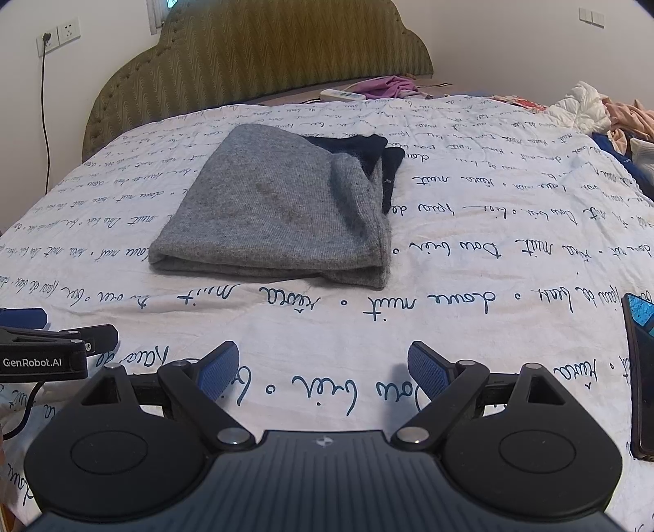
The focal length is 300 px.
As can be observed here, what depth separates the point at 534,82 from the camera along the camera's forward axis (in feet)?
3.94

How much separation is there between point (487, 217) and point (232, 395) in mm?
263

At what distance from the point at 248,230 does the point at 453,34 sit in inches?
84.10

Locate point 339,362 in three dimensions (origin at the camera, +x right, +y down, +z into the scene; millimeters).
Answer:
(9, 49, 165)

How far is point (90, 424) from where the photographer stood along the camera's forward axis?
4.6 centimetres

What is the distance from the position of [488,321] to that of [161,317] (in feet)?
0.71

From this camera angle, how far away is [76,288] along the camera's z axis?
0.23 m

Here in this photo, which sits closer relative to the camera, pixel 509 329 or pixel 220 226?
pixel 509 329

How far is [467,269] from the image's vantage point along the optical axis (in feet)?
0.69

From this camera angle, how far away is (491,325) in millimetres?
170

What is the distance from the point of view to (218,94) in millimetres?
964

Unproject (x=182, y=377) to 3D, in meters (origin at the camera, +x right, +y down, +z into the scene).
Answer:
(-0.039, 0.029, 0.076)

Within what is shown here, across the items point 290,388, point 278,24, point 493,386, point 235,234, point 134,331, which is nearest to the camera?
point 493,386

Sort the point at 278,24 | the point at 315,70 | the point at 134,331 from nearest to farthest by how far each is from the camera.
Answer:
the point at 134,331 → the point at 278,24 → the point at 315,70

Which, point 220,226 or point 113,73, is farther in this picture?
point 113,73

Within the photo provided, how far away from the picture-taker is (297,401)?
5.86 inches

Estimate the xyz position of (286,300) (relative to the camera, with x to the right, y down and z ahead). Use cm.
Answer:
(-2.4, 1.7, 20.3)

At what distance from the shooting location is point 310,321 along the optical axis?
18.8cm

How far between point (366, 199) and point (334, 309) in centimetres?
8.3

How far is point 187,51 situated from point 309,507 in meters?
1.21

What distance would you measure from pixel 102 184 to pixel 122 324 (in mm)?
393

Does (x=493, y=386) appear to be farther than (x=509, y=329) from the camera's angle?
No

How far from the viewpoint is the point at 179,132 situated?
607 mm
